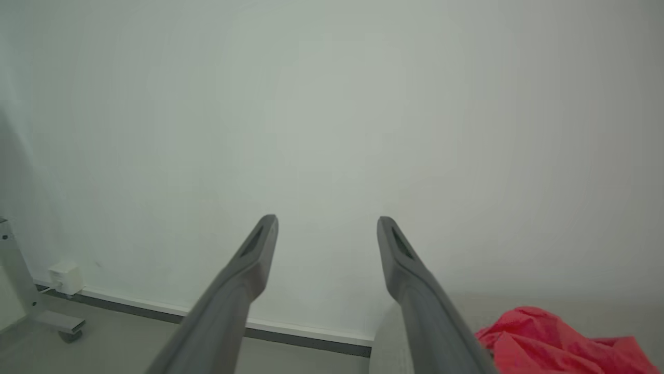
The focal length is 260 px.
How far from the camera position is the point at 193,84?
0.550 m

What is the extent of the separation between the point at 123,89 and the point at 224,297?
29.87 inches

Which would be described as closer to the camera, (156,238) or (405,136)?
(405,136)

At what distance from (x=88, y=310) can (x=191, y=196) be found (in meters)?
0.645

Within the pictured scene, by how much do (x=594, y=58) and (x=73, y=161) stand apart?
1.210m

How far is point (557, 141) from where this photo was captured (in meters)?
0.448

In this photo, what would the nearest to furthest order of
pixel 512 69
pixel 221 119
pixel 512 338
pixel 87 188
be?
1. pixel 512 338
2. pixel 512 69
3. pixel 221 119
4. pixel 87 188

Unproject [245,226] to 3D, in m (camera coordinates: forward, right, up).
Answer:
(0.643, -0.216, -0.047)

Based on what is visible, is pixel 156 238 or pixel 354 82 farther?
pixel 156 238

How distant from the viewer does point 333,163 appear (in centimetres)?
54.8

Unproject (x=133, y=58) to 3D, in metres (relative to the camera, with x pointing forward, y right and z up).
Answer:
(0.556, -0.448, 0.342)

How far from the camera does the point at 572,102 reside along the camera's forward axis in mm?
423

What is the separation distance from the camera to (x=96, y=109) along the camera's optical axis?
61.6 centimetres

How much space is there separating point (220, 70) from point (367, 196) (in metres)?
0.414

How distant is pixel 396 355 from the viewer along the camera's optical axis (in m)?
0.367

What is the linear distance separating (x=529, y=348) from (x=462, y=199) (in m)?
0.330

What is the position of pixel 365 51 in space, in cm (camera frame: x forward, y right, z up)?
(46.7, 6.7, 29.3)

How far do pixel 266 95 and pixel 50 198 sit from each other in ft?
2.615

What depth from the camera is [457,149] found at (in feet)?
1.608

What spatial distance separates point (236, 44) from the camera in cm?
50.7

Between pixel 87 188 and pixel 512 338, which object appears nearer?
pixel 512 338

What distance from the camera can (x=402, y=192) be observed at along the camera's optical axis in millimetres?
540

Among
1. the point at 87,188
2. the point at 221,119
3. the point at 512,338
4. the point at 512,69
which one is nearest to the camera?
the point at 512,338
